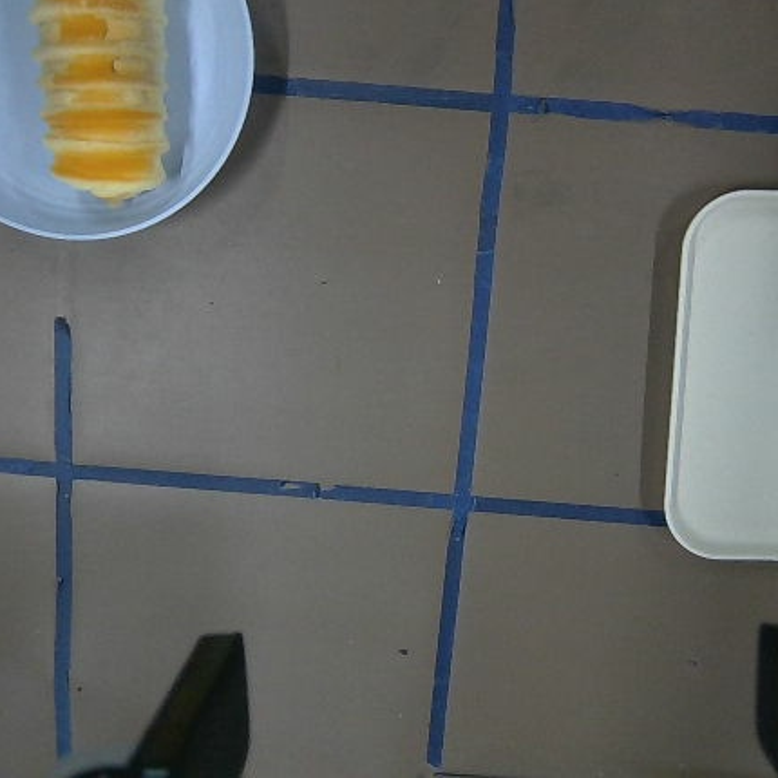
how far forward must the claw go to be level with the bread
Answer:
Roughly 28.3 centimetres.
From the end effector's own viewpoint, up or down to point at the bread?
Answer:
Up.
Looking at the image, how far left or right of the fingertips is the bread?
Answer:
Left: 18.1 centimetres.
